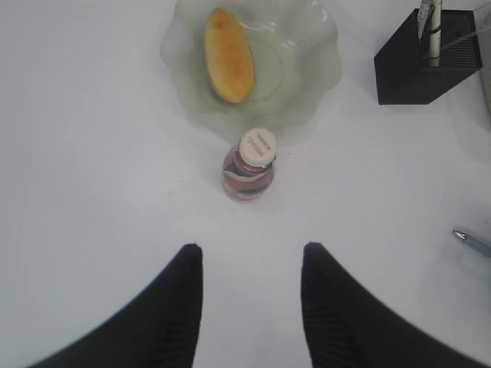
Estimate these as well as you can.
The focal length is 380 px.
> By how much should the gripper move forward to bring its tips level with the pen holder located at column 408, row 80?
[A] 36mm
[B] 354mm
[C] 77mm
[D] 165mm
B
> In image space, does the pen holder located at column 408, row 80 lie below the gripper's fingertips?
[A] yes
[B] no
B
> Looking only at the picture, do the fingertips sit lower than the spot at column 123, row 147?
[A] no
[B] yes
B
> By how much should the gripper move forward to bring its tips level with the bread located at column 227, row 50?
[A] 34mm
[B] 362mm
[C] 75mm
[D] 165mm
B
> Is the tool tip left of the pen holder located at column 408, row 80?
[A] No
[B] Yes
B
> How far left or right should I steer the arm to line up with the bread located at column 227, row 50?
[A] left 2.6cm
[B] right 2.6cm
A
